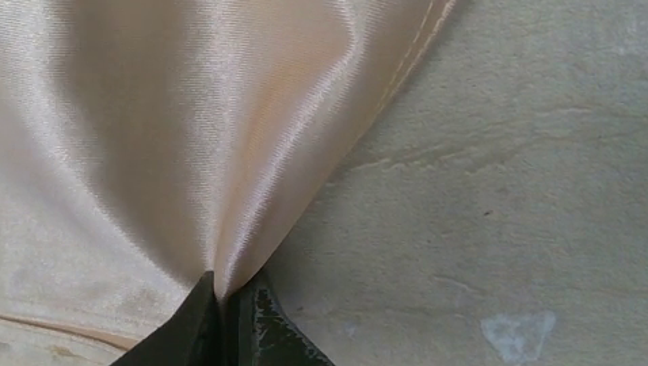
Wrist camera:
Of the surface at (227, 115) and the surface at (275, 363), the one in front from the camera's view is the surface at (275, 363).
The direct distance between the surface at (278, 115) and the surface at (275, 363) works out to 6.1 cm.
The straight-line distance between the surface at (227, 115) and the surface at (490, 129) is 6.0 cm.
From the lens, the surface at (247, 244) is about 14.1 cm away.
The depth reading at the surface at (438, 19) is 12.6 cm.
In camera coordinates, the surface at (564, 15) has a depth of 12.4 cm.
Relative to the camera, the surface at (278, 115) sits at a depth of 13.3 cm.
